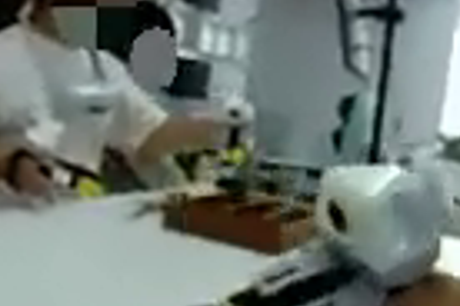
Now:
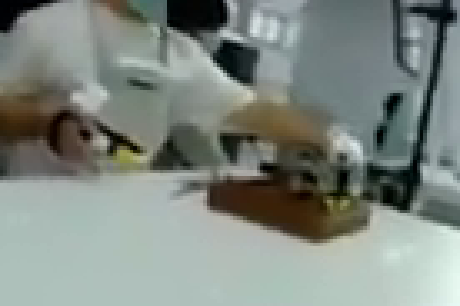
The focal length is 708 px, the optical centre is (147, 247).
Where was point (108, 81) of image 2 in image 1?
[62, 112]
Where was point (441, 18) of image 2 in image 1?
[389, 18]
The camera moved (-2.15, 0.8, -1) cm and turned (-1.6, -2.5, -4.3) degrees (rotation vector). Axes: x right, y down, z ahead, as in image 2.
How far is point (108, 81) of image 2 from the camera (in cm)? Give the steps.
Same point in image 1: (62, 112)
Lens distortion: small
Corrected for the turn = (62, 112) rotated by (1.6, 2.5, 4.3) degrees = (104, 87)
Shift in y = 87 - 81 = 6 px, too small to triangulate
Depth: about 153.4 cm
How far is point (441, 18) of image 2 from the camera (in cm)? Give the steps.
Same point in image 1: (389, 18)
Lens distortion: too large to triangulate
Depth: about 205.0 cm
